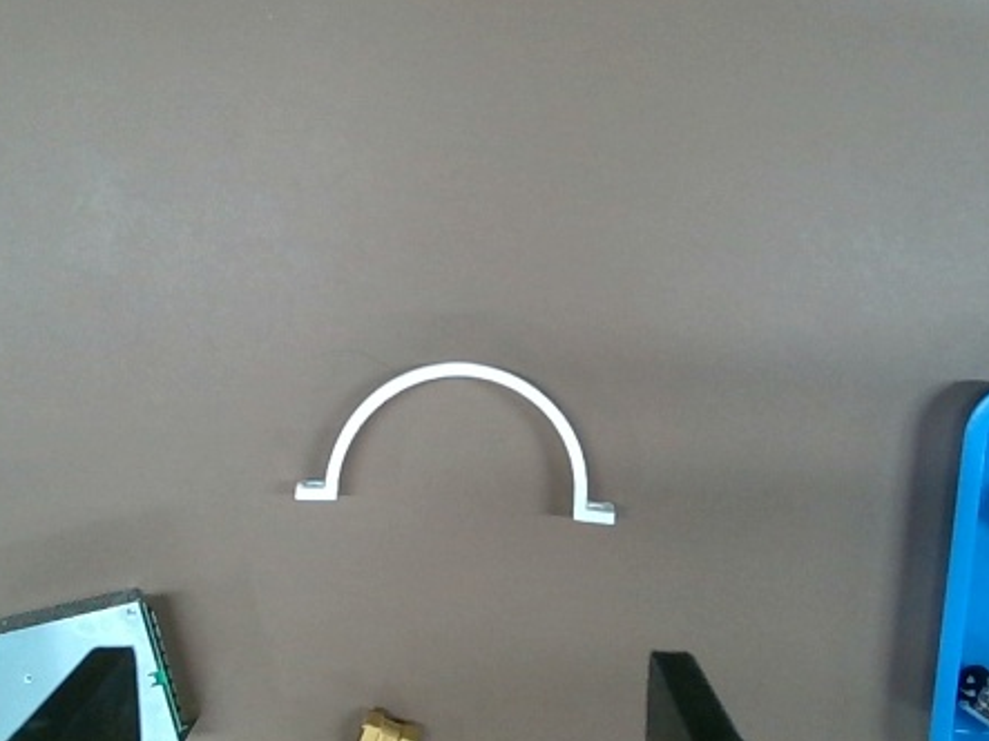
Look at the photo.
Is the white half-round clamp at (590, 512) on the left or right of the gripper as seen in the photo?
Right.
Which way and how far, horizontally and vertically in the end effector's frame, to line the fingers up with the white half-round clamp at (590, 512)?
Right 9.8 centimetres, down 5.7 centimetres.
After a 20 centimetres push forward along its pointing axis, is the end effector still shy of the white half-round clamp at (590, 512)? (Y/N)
Y.
